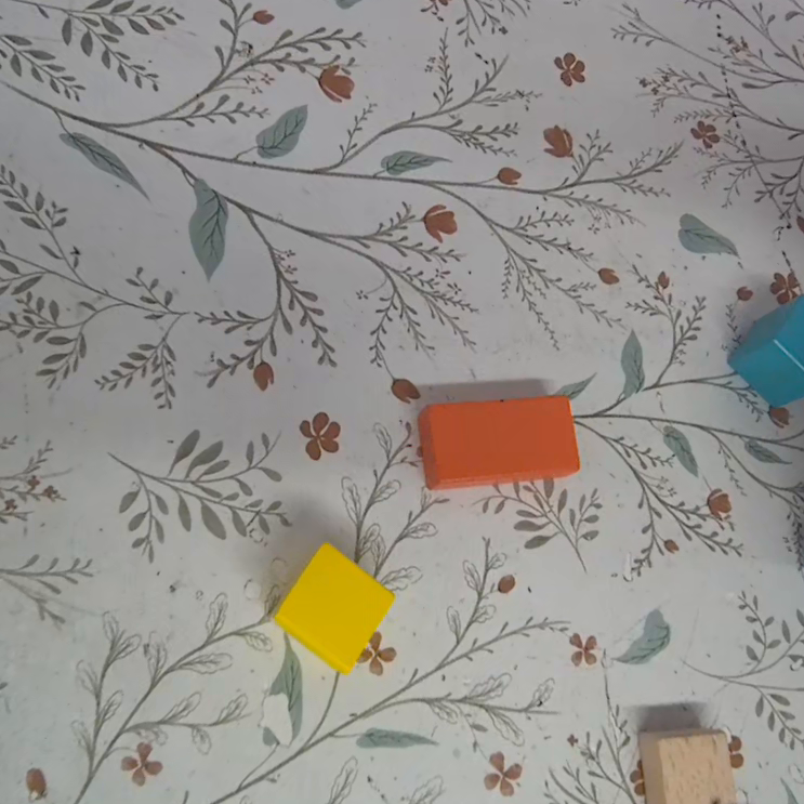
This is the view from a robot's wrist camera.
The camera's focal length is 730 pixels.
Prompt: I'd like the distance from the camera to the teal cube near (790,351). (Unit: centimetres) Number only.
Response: 30.6

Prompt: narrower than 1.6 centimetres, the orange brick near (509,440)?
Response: No.

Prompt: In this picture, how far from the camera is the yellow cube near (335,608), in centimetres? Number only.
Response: 24.2

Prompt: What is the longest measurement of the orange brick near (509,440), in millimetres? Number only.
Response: 63

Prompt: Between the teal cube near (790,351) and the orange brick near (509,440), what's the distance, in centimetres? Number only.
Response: 12.9

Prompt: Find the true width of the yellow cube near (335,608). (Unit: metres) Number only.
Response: 0.030

